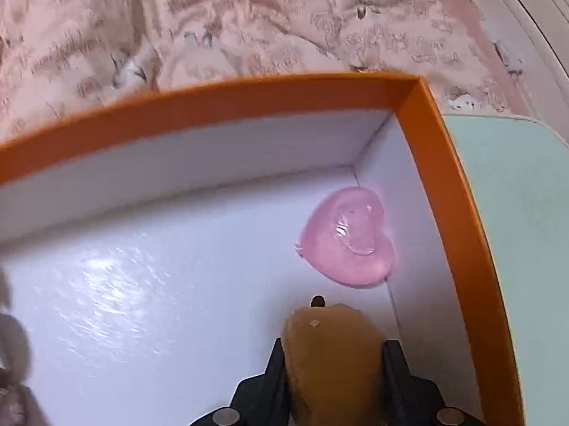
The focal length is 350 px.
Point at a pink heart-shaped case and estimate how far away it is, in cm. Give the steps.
Location: (350, 234)
Edge pixels: (314, 210), (394, 264)
Size in pixels = √((394 - 314)² + (264 - 210)²) = 97 px
Actual size ≈ 3.9 cm
Distance from the camera = focal length · actual size / size in pixels = 350 · 3.9 / 97 = 14.1 cm
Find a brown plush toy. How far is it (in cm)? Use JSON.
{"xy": [332, 382], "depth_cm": 10.2}
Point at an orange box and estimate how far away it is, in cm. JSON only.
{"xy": [440, 189], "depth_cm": 10.3}
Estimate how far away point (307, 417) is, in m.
0.101
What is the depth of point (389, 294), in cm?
15.0
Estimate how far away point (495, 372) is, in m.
0.094
